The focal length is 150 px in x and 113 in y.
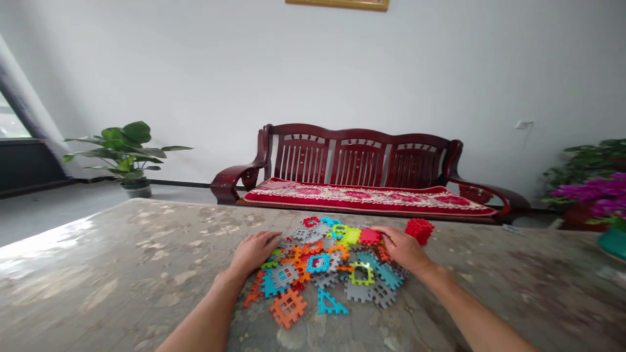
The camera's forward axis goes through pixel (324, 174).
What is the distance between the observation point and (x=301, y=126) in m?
1.317

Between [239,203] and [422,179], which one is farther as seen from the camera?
[422,179]

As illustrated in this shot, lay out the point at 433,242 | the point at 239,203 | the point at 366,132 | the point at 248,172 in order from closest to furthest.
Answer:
the point at 433,242, the point at 239,203, the point at 248,172, the point at 366,132

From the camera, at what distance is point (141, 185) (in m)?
1.505

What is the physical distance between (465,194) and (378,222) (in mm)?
1104

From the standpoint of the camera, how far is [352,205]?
926 millimetres

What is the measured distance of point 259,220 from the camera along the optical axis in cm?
53.2

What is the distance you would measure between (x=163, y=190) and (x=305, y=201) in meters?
1.742

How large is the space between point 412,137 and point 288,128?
3.528 feet

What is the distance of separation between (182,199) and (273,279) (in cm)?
203.0

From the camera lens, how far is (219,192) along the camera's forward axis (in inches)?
34.03

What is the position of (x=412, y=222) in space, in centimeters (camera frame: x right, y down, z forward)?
(27.4, 20.1, 48.1)

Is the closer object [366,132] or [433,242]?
[433,242]

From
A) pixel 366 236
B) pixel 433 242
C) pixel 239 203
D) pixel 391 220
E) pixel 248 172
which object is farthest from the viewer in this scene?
pixel 248 172

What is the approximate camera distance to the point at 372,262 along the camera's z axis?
38.0 cm

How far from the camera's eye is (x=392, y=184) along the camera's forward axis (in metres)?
1.396

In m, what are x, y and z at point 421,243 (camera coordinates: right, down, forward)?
(0.307, 0.293, 0.487)

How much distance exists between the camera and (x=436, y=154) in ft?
4.601

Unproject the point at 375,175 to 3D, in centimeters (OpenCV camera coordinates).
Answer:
(45.0, 1.6, 138.1)

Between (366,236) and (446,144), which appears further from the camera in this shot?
(446,144)

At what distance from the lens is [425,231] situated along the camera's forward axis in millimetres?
458

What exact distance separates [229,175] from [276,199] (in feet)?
1.079

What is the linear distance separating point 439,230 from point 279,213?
60.6 centimetres
